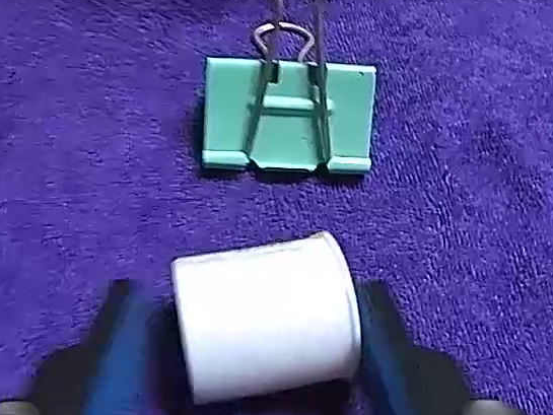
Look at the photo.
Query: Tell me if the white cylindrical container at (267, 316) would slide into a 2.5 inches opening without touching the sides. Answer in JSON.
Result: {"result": true}
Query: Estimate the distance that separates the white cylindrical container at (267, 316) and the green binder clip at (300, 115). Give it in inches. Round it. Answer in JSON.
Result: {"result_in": 2}
